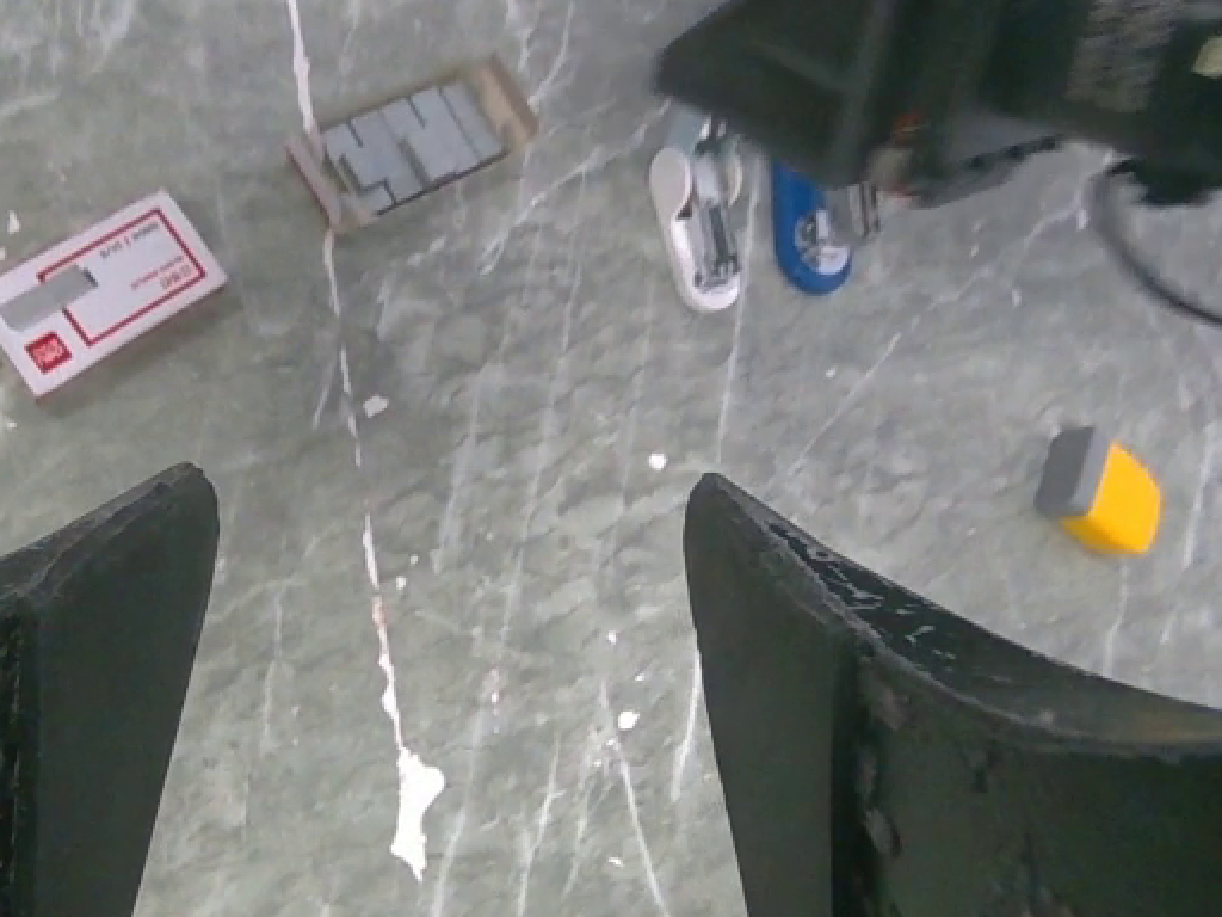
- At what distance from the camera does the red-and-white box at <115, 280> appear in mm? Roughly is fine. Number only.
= 315
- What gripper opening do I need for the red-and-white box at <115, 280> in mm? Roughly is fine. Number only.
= 37
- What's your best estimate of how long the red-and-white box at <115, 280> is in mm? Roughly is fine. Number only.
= 67
